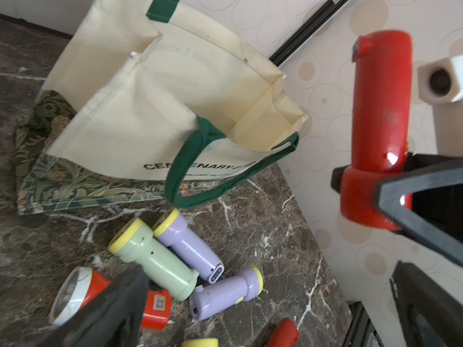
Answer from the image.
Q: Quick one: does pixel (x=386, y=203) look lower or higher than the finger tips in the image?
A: In the image, pixel (x=386, y=203) appears higher than the finger tips.
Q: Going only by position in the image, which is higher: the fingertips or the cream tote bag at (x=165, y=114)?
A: In the image, the cream tote bag at (x=165, y=114) appears higher than the fingertips.
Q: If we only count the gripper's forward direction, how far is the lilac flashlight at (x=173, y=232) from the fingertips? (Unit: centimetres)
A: Around 19.6 centimetres forward.
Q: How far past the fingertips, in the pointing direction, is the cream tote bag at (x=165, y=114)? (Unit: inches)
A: Still 5.5 inches.
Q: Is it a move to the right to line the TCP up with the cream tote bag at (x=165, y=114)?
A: no
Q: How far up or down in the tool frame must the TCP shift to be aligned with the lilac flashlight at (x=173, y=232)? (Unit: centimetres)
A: The gripper should go 18.4 centimetres down.
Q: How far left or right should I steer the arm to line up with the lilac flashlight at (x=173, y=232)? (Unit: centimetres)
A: That's 13.7 centimetres to the left.
